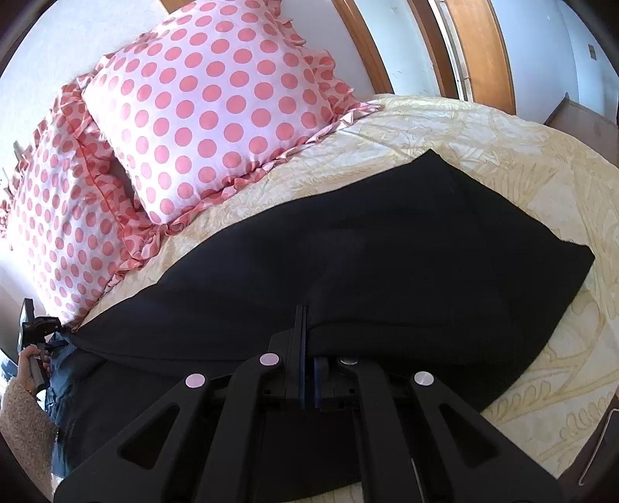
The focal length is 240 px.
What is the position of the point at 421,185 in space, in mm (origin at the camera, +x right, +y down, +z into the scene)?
(84, -50, 160)

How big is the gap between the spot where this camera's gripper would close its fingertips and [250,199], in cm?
20.6

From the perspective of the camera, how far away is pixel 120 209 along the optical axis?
14.05 inches

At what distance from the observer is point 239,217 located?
0.272 meters

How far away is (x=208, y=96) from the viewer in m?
0.265

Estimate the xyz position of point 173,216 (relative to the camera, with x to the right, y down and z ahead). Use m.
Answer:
(-0.224, -0.060, 0.347)

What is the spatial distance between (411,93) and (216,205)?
2.611 meters

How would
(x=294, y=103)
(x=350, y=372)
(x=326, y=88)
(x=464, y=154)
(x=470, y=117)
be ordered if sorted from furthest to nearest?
1. (x=326, y=88)
2. (x=294, y=103)
3. (x=470, y=117)
4. (x=464, y=154)
5. (x=350, y=372)

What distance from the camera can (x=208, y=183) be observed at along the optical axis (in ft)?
1.096

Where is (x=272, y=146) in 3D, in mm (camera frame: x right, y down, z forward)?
(-53, -157, 328)

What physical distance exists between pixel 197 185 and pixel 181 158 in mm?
51

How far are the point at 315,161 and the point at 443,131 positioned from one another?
0.531 feet

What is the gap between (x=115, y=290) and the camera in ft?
1.091

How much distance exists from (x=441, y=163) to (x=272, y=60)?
288 mm

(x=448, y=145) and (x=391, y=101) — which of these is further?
(x=391, y=101)

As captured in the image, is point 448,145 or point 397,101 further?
point 397,101

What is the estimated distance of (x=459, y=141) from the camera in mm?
192

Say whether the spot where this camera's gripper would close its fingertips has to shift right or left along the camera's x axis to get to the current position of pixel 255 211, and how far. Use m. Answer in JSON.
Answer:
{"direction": "left", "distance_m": 0.061}

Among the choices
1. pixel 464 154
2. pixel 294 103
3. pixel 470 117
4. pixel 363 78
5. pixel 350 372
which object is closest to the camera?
pixel 350 372

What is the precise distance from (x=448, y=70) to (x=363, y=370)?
3.190 m

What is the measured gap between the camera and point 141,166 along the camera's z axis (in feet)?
0.975

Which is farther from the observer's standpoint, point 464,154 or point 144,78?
point 144,78

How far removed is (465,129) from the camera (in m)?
0.202

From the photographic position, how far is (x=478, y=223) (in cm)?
12.2

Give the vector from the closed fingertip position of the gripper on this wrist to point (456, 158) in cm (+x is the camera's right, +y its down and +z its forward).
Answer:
(13.6, -12.4, 4.9)

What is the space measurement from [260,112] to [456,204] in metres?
0.286

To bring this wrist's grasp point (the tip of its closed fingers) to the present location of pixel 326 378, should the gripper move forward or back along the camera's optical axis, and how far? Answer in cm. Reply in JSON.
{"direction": "back", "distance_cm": 5.9}
